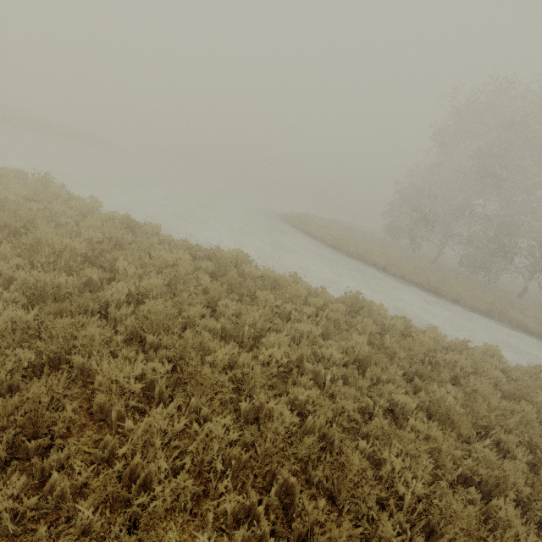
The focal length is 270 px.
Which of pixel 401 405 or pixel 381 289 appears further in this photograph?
pixel 381 289

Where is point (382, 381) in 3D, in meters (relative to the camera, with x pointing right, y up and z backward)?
(2.24, -2.22, -5.44)

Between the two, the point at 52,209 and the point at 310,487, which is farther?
the point at 52,209

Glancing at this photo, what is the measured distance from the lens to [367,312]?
28.2 feet

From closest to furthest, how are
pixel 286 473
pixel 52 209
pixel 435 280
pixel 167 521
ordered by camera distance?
pixel 167 521 < pixel 286 473 < pixel 52 209 < pixel 435 280

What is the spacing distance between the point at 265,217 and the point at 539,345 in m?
19.0

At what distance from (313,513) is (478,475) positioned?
3.11 metres

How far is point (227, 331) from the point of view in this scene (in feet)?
17.7

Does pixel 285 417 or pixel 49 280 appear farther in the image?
pixel 49 280

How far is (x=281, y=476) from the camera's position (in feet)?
10.1

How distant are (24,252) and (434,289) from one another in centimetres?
1890

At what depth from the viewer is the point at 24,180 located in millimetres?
9570

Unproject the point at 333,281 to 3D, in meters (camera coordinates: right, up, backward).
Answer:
(2.86, -0.49, -12.45)

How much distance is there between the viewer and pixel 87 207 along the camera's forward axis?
888 cm

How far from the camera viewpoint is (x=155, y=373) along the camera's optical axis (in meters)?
3.73

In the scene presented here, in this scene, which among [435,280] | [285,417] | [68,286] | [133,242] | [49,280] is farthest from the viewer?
[435,280]

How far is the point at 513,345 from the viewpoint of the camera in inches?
477

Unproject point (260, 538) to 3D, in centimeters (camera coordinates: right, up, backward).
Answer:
(-10, -252, -255)

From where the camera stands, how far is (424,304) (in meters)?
13.7

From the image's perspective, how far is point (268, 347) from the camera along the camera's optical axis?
4.67 metres

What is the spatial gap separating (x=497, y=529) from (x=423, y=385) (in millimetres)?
2651

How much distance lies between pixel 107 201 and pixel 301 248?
1060 centimetres

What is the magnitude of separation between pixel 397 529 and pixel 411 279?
16483 mm
